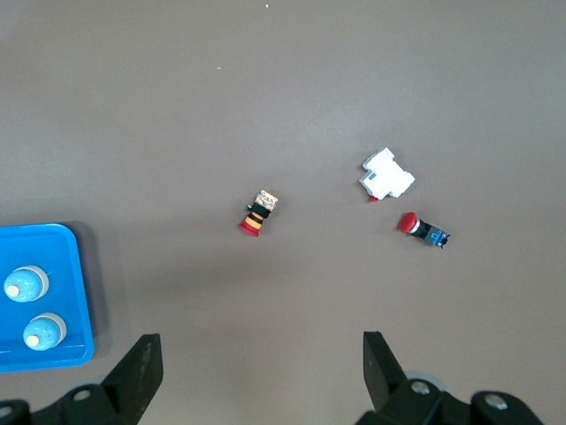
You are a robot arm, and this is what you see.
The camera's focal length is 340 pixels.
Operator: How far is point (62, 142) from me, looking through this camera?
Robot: Depth: 58.9 centimeters.
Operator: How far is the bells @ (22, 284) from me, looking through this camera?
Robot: Depth: 58.3 centimeters.
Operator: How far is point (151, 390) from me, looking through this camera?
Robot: Depth: 13.4 centimeters.
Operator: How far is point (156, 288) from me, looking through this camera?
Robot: Depth: 62.7 centimeters.
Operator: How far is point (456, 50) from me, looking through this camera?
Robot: Depth: 57.1 centimeters.
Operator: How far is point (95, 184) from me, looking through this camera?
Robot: Depth: 60.0 centimeters.
